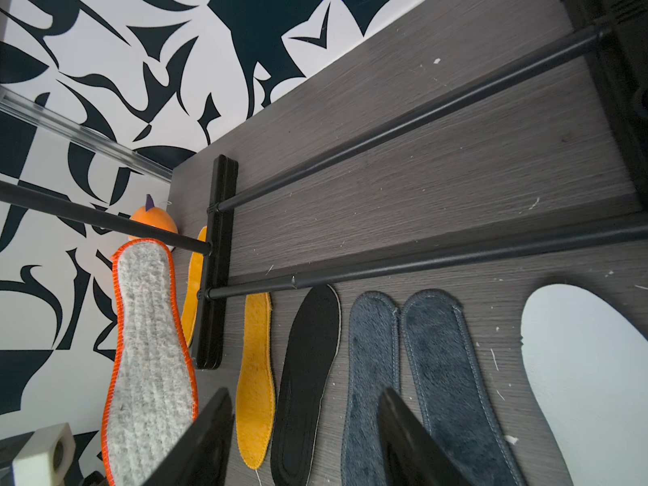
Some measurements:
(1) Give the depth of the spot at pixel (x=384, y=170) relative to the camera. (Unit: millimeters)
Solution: 357
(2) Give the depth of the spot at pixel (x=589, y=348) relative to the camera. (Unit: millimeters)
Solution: 209
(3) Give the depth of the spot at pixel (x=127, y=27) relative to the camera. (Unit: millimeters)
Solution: 438
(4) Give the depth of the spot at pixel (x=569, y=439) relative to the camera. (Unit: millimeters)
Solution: 205
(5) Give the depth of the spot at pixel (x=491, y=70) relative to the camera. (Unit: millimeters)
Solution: 307
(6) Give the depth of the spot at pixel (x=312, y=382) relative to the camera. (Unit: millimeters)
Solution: 339
